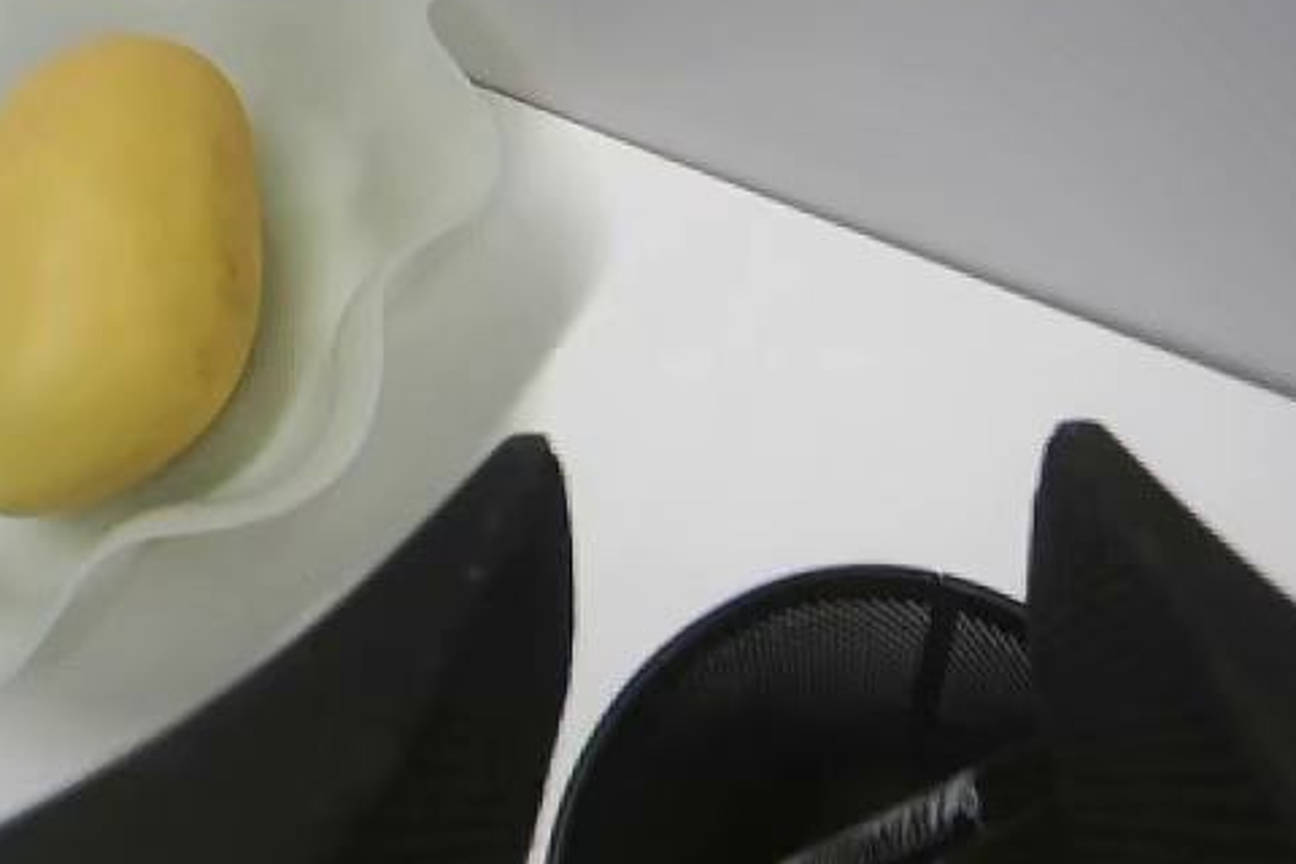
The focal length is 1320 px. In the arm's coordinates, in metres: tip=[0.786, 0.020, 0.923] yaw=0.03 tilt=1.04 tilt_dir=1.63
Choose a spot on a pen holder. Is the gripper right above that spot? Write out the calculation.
Pen holder: at (819, 765)
Spot straight below the gripper: (827, 751)
Error right in the image ≈ -0.001 m
Error up in the image ≈ -0.001 m
Image right, in the arm's axes = (cos(yaw), sin(yaw)) = (cos(0.03), sin(0.03)) = (1.000, 0.030)
Image up, in the arm's axes = (-sin(yaw), cos(yaw)) = (-0.030, 1.000)
Move = error right × image right + error up × image up = -0.001 × (1.000, 0.030) + (-0.001) × (-0.030, 1.000) = (-0.001, -0.001) m
Target = tip + move = (0.786, 0.020) + (-0.001, -0.001) = (0.785, 0.019) m
Distance to move = √((-0.001)² + (-0.001)²) = 0.001 m
Lined up (within 0.02 m)? 0.001 < 0.02, so yes
